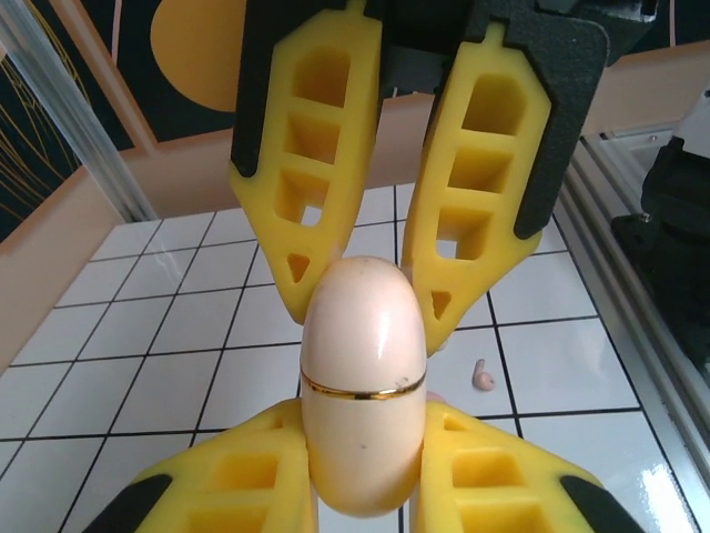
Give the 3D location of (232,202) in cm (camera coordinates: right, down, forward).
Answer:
(-21.8, -12.0, 79.5)

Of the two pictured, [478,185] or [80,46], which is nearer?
[478,185]

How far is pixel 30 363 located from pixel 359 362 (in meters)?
0.642

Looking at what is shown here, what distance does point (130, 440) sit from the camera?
43.5 cm

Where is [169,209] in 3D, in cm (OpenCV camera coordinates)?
(-34.3, -11.1, 81.7)

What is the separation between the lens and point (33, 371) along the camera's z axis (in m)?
0.538

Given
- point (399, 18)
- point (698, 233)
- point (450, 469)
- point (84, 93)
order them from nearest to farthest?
point (450, 469) < point (399, 18) < point (698, 233) < point (84, 93)

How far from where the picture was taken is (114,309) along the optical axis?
0.597 meters

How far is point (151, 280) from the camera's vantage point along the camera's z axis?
24.79 inches

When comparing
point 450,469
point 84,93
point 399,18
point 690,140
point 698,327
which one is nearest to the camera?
point 450,469

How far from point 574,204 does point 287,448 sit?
1.928ft

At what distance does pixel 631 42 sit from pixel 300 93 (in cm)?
8.2

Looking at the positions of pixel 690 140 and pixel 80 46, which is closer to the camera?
pixel 690 140

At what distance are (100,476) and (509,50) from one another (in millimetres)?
488

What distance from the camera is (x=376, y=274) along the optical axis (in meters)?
0.077

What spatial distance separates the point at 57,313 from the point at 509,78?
27.73 inches

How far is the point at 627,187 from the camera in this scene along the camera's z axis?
0.559 meters

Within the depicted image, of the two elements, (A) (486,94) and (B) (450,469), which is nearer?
(B) (450,469)

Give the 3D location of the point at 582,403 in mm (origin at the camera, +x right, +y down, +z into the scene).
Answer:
(194, 114, 368)

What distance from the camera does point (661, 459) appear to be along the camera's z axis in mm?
324

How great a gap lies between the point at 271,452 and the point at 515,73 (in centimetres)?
8.0

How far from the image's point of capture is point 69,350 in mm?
554

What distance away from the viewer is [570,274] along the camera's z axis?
0.474 meters
